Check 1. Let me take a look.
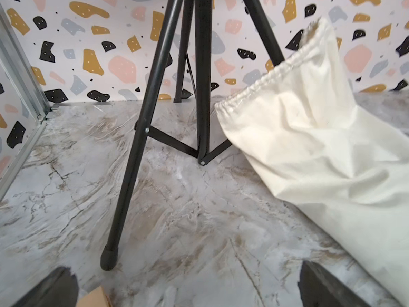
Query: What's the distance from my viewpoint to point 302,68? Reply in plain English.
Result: Around 24.4 centimeters.
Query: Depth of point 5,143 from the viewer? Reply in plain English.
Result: That's 40.9 centimeters.
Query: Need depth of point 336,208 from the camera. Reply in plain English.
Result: 25.8 centimeters from the camera.
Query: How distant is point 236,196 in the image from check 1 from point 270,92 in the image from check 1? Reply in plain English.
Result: Just about 14.4 centimeters.
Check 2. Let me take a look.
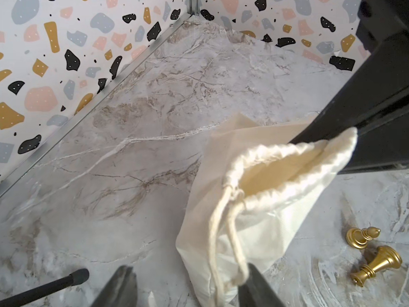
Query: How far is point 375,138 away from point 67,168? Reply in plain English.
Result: Straight line: 44.9 centimeters.
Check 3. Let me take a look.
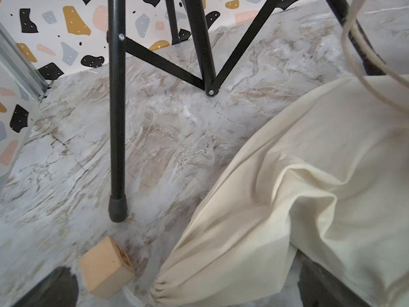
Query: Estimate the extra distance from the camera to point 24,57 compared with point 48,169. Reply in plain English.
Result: Approximately 13.0 centimeters.
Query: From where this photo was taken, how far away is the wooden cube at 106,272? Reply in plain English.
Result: Roughly 17.3 centimeters.
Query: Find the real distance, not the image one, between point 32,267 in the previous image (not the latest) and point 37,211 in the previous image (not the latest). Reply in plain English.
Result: Close to 8.1 centimeters.
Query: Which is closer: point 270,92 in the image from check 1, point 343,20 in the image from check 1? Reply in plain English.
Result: Point 270,92 in the image from check 1, by the look of it.
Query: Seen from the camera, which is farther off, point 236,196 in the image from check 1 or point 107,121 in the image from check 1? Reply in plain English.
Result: The more distant is point 107,121 in the image from check 1.
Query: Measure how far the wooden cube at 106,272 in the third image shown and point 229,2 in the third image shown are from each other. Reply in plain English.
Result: Approximately 44.1 centimeters.
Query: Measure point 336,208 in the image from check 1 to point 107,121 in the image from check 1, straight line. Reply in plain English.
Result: Estimated: 38.1 centimeters.
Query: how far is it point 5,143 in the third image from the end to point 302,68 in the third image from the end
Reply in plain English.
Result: 50.5 centimeters
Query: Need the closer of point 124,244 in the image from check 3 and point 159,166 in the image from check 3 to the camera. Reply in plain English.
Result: Pretty sure it's point 124,244 in the image from check 3.
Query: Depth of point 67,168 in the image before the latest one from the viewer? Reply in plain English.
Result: Around 41.0 centimeters.
